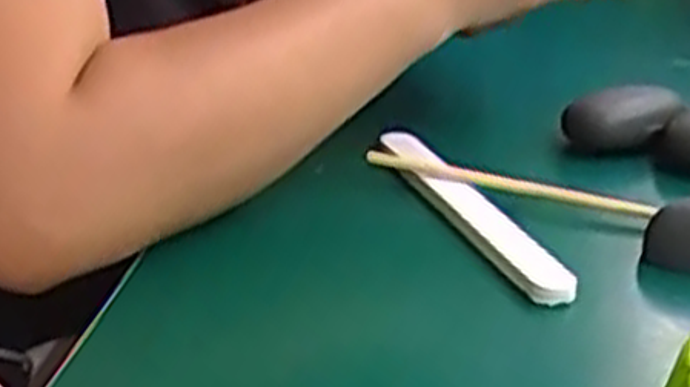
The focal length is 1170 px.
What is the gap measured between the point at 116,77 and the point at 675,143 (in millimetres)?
290

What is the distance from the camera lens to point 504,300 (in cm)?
47.7

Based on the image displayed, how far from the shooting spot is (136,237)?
1.518ft

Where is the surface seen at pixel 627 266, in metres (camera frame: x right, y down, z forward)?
(0.117, 0.030, 0.495)

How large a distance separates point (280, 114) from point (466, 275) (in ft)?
0.345

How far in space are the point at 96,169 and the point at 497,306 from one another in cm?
17.1

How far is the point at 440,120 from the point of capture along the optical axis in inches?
25.65

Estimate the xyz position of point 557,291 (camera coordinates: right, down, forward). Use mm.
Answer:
(81, 38, 457)

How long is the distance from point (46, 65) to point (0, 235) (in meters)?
0.067

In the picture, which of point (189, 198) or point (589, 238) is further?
point (589, 238)

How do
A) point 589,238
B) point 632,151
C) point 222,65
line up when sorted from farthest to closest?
point 632,151
point 589,238
point 222,65

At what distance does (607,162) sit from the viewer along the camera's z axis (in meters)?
0.600

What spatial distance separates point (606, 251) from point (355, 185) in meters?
0.126

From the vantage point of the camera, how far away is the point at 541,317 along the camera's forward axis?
1.527 ft

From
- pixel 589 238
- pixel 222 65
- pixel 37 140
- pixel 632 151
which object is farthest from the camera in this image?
pixel 632 151

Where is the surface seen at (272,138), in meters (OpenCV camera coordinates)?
(-0.029, -0.022, 0.473)

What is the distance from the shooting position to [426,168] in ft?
1.835

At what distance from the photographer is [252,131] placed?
1.538ft

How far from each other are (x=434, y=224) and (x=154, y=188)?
0.465 ft

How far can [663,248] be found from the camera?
526mm

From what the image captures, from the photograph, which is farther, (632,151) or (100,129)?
(632,151)

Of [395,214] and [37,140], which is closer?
[37,140]

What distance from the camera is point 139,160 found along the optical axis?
0.444 m
